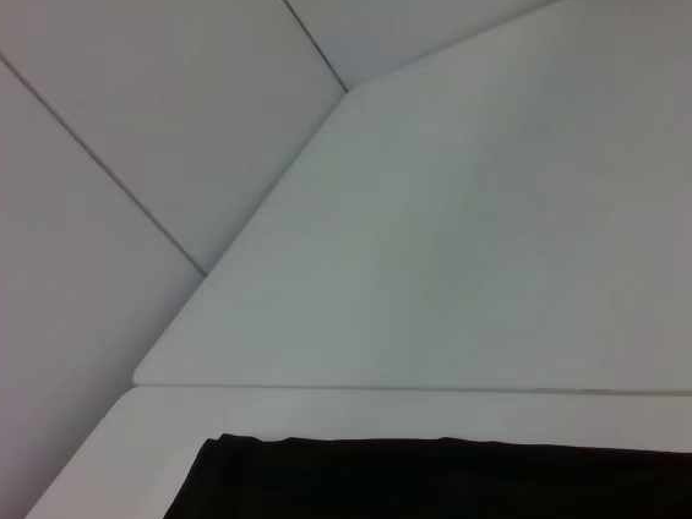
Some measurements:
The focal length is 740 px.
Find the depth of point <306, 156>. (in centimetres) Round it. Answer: 107
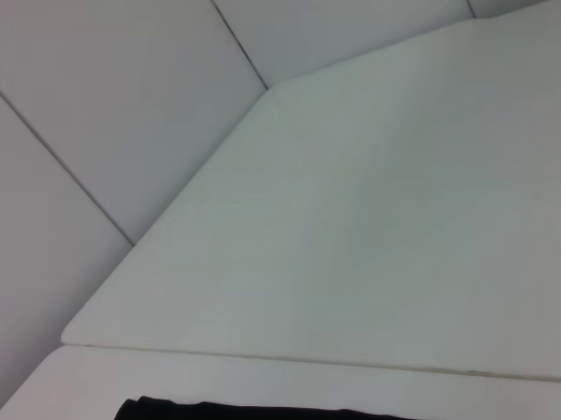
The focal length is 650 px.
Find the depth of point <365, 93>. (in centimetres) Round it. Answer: 91
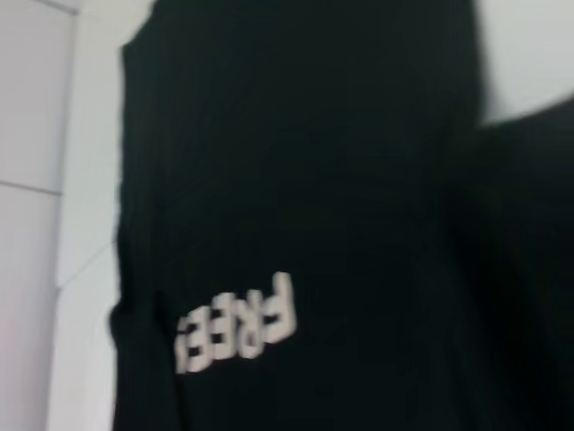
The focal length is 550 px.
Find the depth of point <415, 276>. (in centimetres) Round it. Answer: 31
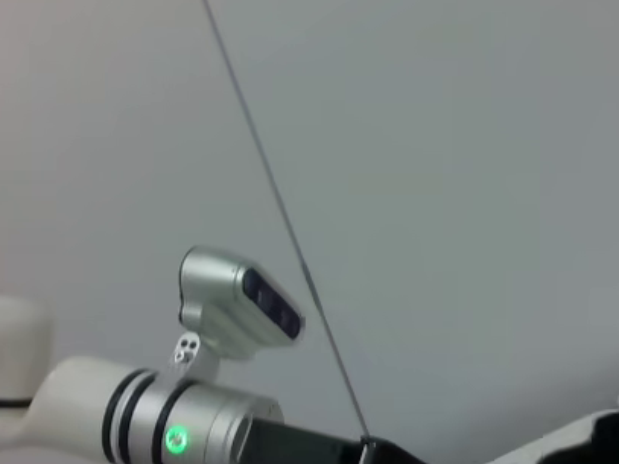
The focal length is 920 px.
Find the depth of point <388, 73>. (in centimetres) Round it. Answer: 82
